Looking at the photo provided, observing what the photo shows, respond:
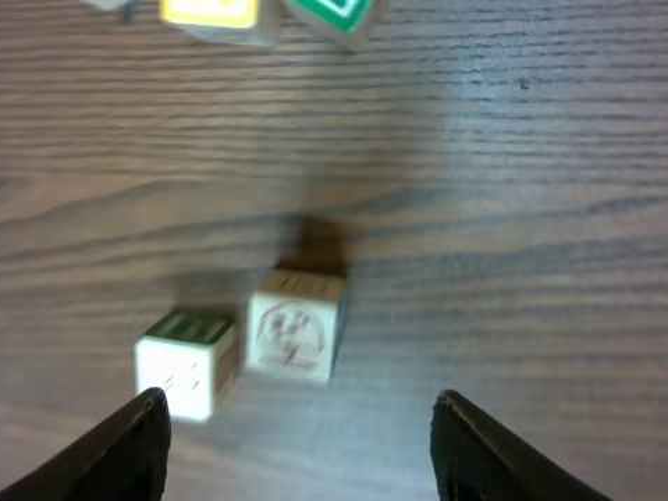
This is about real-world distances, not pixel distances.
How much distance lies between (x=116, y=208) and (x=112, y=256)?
0.073ft

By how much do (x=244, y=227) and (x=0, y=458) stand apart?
0.194 metres

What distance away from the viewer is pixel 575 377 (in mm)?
175

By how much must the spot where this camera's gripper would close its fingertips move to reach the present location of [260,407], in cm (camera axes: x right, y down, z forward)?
(-2.5, 3.5, 10.3)

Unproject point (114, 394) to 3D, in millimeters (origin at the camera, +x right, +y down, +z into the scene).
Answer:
(-105, 69, 207)

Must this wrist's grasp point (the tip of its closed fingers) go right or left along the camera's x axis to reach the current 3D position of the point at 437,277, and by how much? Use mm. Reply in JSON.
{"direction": "right", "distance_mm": 47}

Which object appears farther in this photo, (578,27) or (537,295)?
(537,295)

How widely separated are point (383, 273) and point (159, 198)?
0.316ft

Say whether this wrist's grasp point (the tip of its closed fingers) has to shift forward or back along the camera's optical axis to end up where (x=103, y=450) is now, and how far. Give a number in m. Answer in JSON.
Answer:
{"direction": "back", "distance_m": 0.030}

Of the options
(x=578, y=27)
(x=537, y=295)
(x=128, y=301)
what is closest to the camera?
(x=578, y=27)

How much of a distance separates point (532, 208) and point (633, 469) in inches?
4.31

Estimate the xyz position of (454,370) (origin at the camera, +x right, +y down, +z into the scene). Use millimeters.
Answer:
(47, 47, 181)

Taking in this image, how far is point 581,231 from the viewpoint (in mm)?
163

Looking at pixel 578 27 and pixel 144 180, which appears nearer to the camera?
pixel 578 27

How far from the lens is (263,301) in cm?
15.3

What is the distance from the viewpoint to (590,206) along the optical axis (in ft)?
0.529

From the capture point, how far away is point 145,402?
82 millimetres

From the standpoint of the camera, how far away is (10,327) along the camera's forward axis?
0.208 meters

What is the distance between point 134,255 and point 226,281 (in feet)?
0.141

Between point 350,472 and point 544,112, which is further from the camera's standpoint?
point 350,472

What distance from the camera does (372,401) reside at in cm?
18.9

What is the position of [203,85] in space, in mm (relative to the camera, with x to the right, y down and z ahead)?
(-50, -63, 169)

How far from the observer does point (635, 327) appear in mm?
168

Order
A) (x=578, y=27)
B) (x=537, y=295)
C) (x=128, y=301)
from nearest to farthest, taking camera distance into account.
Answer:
(x=578, y=27)
(x=537, y=295)
(x=128, y=301)

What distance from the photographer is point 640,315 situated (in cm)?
16.7

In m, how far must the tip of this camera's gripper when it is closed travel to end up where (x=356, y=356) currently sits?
0.093

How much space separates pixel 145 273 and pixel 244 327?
49mm
